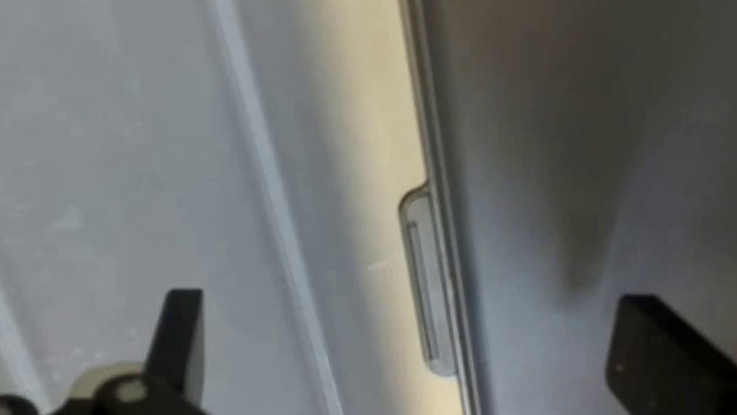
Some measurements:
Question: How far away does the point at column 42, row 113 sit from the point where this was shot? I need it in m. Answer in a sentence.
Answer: In this image, the depth of the point at column 42, row 113 is roughly 0.23m.

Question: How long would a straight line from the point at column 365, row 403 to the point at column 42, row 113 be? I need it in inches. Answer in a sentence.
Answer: Taking depth into account, the point at column 365, row 403 and the point at column 42, row 113 are 7in apart.

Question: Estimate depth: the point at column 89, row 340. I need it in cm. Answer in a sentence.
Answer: Seen from the camera, the point at column 89, row 340 lies at a depth of 25cm.

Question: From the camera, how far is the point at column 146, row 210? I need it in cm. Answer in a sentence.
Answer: The distance between the lens and the point at column 146, row 210 is 25cm.

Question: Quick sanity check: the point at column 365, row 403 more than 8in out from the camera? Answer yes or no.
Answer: yes

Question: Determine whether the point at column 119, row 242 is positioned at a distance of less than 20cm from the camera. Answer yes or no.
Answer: no

